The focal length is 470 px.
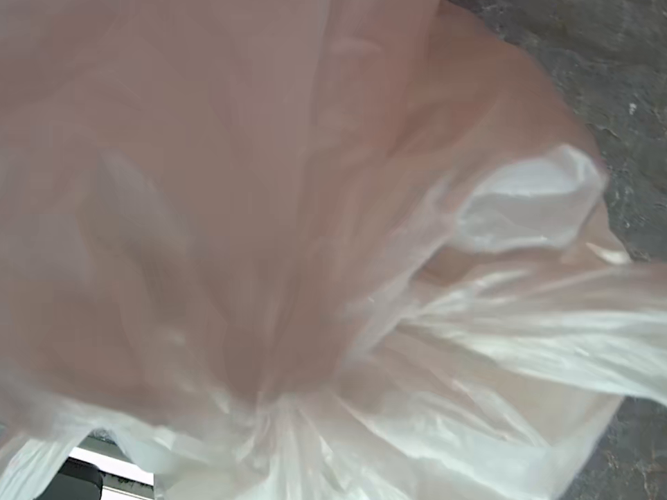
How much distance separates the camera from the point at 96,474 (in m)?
0.232

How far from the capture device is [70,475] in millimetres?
222

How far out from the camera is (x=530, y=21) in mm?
275

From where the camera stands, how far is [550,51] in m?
0.283

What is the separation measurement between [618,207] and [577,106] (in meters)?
0.069

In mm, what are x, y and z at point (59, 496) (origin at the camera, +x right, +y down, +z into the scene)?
(-144, 122, 219)

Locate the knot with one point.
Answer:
(264, 414)

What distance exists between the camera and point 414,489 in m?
0.125

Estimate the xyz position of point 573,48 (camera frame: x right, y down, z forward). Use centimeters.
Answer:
(12.6, -10.2, 28.9)

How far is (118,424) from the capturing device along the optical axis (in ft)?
0.312

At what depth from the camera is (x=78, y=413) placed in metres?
0.091

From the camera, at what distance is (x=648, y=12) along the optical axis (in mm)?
302

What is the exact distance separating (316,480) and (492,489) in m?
0.044
